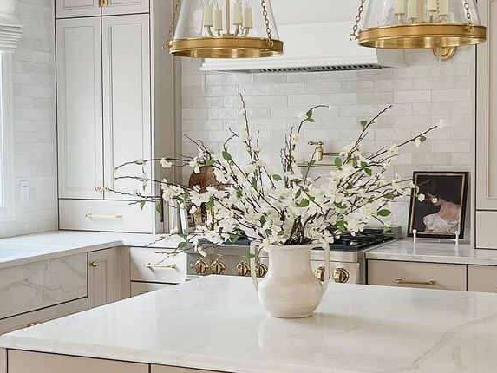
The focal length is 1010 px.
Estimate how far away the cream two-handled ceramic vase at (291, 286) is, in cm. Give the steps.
Edge pixels: (253, 277), (328, 277)
Physical span: about 20.7 cm
Span in pixels = 328 - 253 = 75 px
Depth = focal length * physical span / span in pixels = 1010 * 20.7 / 75 = 278.8 cm
